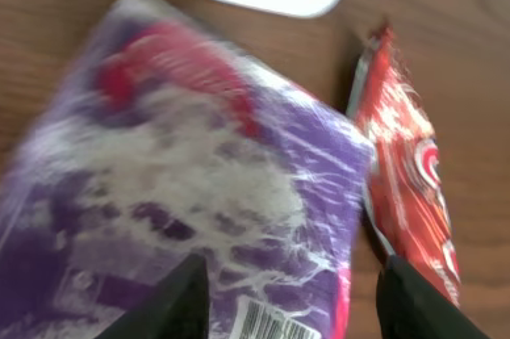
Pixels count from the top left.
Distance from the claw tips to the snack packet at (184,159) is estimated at 0.063 m.
